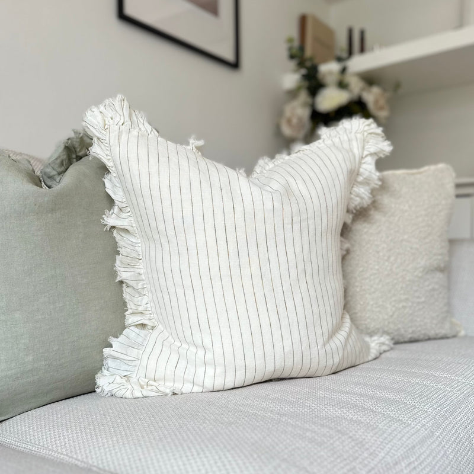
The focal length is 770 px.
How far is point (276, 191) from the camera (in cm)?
132.5
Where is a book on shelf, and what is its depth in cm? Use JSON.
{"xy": [316, 38], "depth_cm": 256.5}
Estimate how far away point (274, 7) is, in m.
2.406
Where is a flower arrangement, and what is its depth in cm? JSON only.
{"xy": [326, 96], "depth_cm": 230.1}
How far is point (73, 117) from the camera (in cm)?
177.4
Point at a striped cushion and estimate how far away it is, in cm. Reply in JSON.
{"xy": [229, 257], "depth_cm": 129.0}
